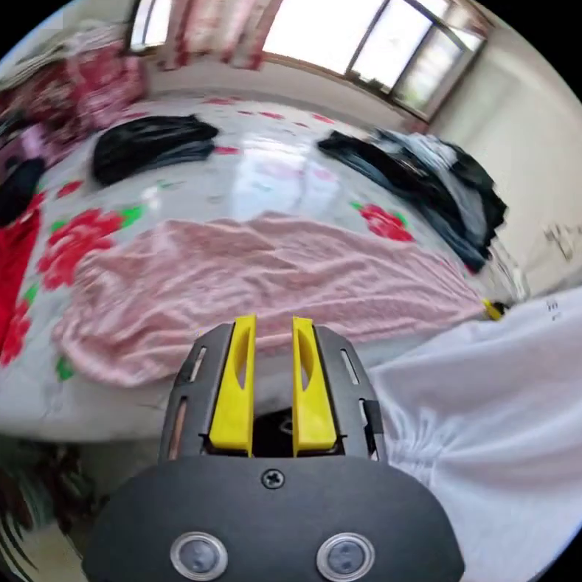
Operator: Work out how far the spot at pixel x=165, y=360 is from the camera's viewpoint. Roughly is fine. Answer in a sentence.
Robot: Relative to the camera, the spot at pixel x=165, y=360 sits at a depth of 8 inches.
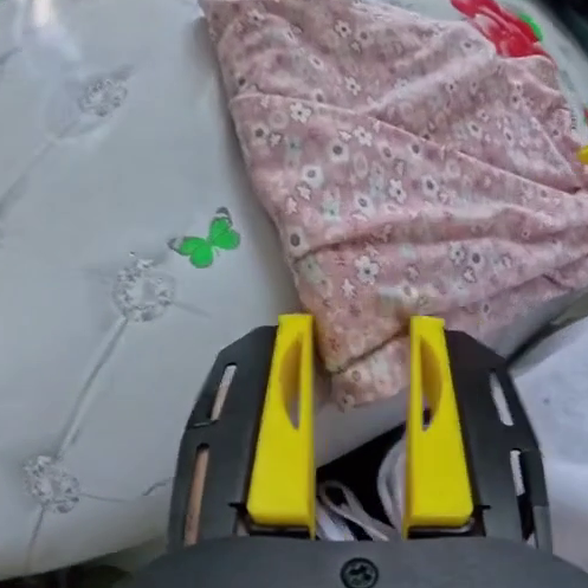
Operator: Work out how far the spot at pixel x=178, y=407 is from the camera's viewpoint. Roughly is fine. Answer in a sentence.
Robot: Relative to the camera, the spot at pixel x=178, y=407 sits at a depth of 5 inches.
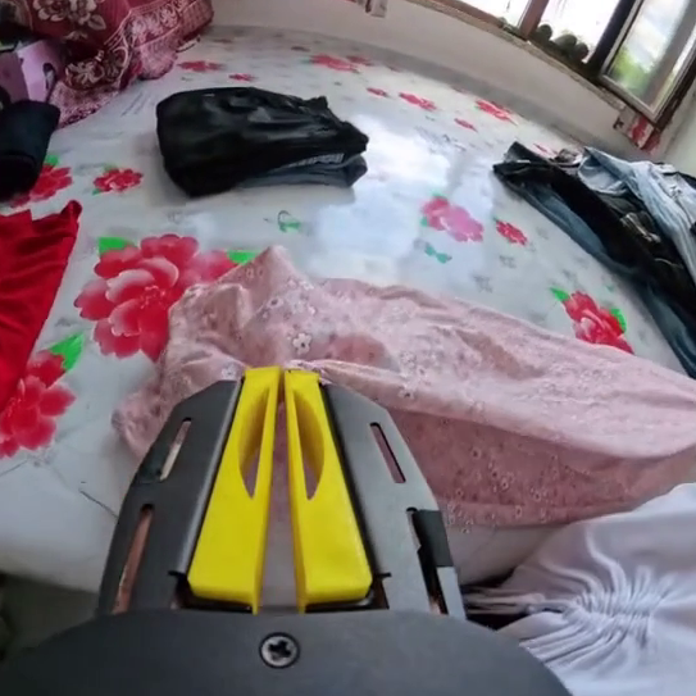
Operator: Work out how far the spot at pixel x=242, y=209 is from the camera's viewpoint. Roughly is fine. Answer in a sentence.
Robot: Relative to the camera, the spot at pixel x=242, y=209 sits at a depth of 19 inches.
